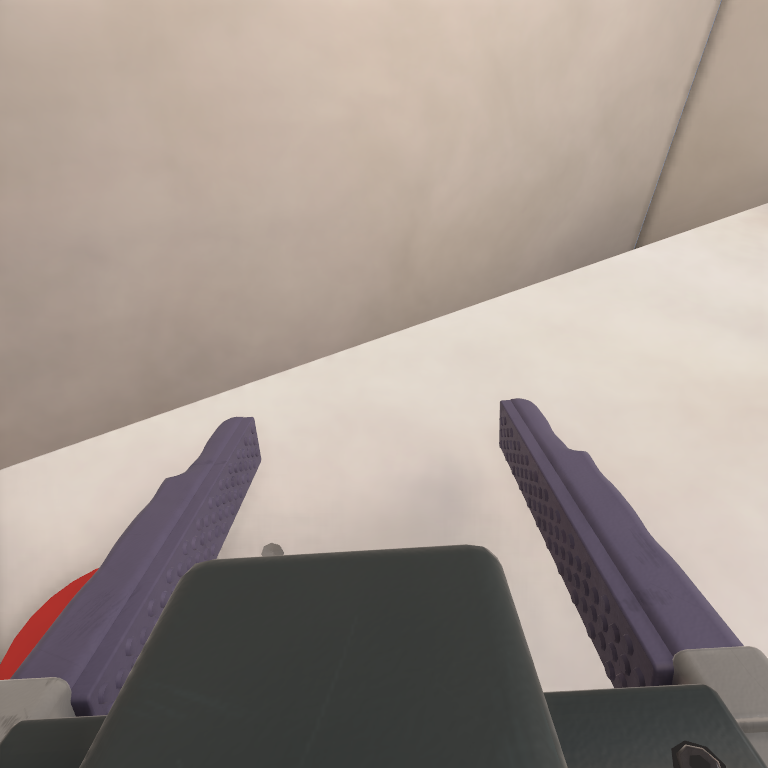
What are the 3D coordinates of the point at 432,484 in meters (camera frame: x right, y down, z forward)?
(0.020, 0.041, 0.205)

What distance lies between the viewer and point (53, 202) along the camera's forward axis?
0.751 meters

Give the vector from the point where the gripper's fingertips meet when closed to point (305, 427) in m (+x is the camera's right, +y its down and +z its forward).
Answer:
(-0.034, 0.004, 0.061)

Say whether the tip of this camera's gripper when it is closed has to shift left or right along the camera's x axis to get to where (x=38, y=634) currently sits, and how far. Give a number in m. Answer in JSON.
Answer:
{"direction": "left", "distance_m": 0.099}

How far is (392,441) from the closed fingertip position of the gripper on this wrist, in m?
0.057

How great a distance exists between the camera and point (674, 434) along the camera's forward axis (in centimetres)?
23.2

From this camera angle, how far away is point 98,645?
0.265 feet

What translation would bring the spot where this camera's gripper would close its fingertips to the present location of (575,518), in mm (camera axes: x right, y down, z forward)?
(41, 12, -65)

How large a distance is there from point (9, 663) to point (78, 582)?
25 millimetres

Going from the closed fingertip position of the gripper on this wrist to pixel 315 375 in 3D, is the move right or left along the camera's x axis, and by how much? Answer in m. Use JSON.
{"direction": "left", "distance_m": 0.034}

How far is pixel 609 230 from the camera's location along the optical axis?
5.415 ft

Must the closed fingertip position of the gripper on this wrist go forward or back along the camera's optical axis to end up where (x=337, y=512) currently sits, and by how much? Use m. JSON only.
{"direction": "forward", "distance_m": 0.024}

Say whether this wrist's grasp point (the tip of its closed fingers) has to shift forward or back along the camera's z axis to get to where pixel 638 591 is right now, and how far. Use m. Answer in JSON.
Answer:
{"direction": "back", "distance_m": 0.085}

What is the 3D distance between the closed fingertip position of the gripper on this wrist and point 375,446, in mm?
54

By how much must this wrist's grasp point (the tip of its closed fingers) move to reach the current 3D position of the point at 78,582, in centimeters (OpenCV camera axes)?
(-9.5, 4.7, -0.9)

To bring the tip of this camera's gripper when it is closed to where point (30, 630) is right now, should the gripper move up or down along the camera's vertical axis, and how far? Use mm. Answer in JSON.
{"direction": "down", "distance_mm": 56}

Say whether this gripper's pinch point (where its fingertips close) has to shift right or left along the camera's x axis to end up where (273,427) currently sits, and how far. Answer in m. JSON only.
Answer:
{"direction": "left", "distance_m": 0.048}

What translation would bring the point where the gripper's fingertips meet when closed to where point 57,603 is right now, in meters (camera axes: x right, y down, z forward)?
(-0.098, 0.051, -0.015)
